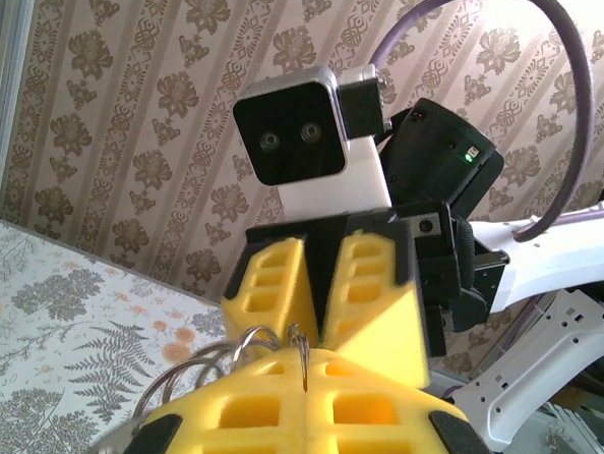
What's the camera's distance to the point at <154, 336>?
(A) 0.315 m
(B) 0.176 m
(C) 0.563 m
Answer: C
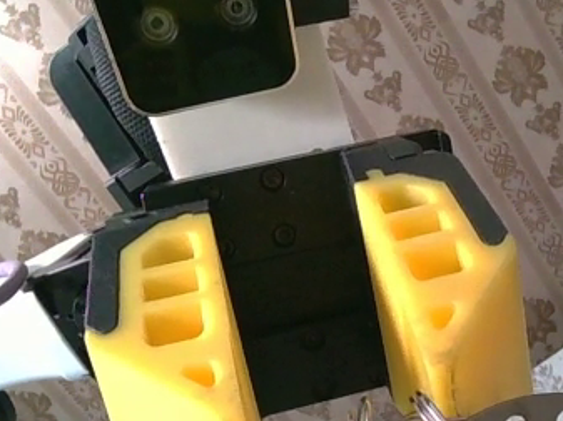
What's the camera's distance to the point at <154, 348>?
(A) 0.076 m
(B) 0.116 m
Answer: B
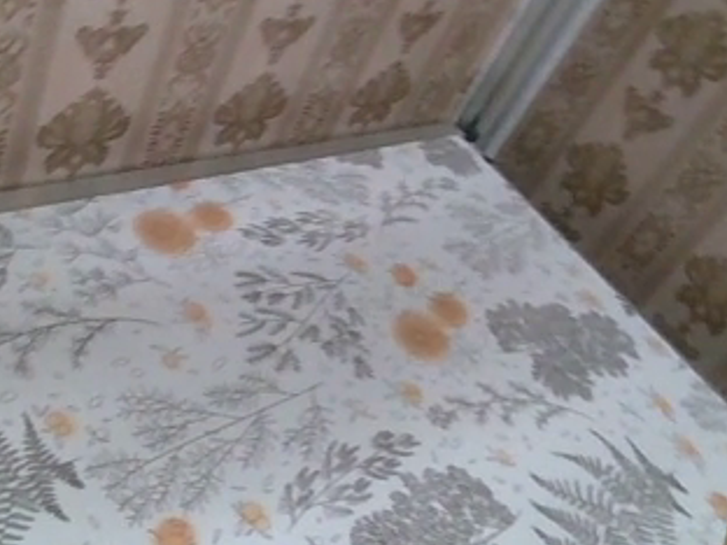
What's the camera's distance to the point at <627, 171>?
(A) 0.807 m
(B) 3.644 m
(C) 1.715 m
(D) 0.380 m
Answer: A
